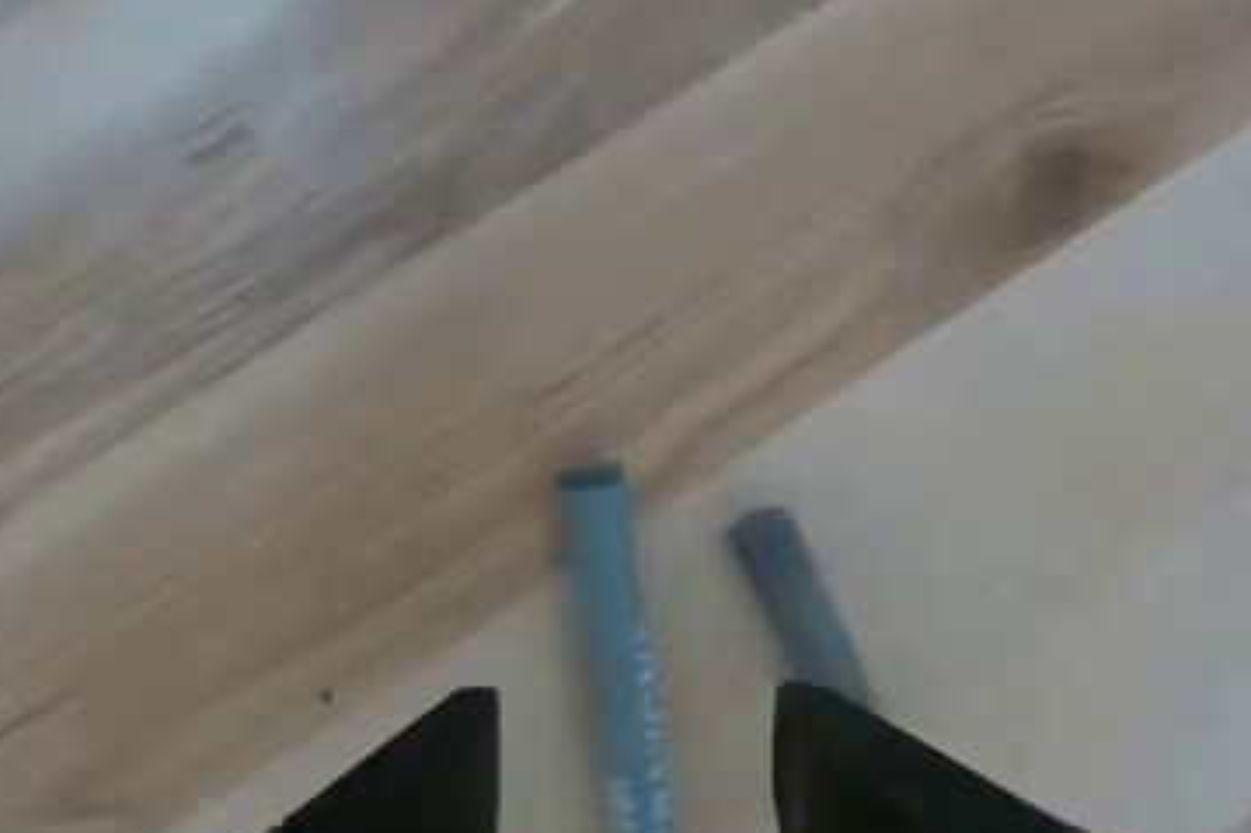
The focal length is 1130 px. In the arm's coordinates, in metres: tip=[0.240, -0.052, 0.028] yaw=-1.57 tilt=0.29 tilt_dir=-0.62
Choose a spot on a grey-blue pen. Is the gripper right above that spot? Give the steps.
Grey-blue pen: pixel (615, 636)
Where the gripper would land: (569, 655)
Offset right in the image ≈ 0.006 m
Offset up in the image ≈ 0.003 m
Image right, in the arm's axes = (cos(yaw), sin(yaw)) = (cos(-1.57), sin(-1.57)) = (0.001, -1.000)
Image up, in the arm's axes = (-sin(yaw), cos(yaw)) = (1.000, 0.001)
Move = offset right × image right + offset up × image up = 0.006 × (0.001, -1.000) + 0.003 × (1.000, 0.001) = (0.003, -0.006) m
New position = tip + move = (0.240, -0.052) + (0.003, -0.006) = (0.243, -0.058) m
Length of the move = √(0.003² + (-0.006)²) = 0.007 m
Lined up (within 0.02 m)? 0.007 < 0.02, so yes
